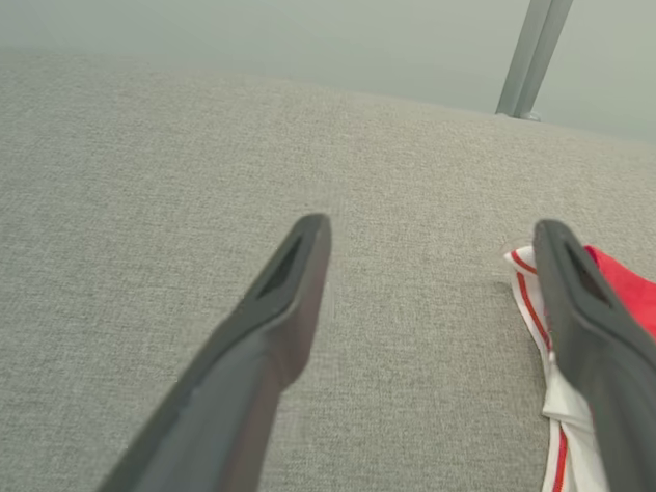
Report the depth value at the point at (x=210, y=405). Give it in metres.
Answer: Estimated at 0.069 metres.
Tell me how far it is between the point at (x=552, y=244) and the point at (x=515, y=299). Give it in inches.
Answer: 7.4 inches or so.
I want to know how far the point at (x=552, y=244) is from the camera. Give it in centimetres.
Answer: Roughly 9.1 centimetres.
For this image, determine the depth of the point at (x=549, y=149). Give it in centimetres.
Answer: The point at (x=549, y=149) sits about 41.1 centimetres away.
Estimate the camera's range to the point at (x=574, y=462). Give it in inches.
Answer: That's 8.0 inches.
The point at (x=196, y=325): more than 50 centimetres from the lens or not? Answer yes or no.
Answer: no
